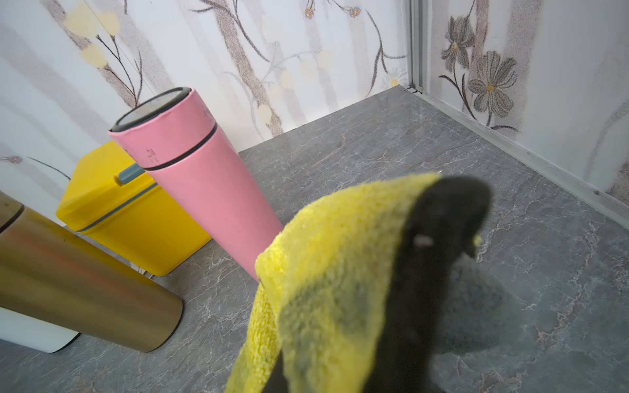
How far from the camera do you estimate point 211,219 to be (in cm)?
19.4

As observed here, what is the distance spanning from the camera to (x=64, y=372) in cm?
29.9

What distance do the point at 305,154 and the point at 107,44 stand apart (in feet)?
1.444

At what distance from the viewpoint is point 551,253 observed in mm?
218

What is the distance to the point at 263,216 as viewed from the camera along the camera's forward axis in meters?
0.227

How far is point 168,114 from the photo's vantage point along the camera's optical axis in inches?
5.54

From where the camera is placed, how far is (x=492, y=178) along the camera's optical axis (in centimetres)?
29.7

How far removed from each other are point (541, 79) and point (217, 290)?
53.7 centimetres

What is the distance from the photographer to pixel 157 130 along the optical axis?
0.461 feet

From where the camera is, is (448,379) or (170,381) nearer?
(448,379)

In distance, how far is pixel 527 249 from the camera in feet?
0.745

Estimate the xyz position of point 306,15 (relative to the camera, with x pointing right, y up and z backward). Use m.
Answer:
(-0.026, 0.345, -0.466)

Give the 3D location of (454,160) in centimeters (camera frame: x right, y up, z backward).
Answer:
(20.8, 4.4, -34.0)

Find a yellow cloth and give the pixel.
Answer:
[327, 265]

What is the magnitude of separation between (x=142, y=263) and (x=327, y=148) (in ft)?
1.170

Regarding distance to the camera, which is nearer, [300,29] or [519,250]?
[519,250]

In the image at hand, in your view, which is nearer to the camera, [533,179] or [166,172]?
[166,172]

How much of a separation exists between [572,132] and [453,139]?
0.456 ft
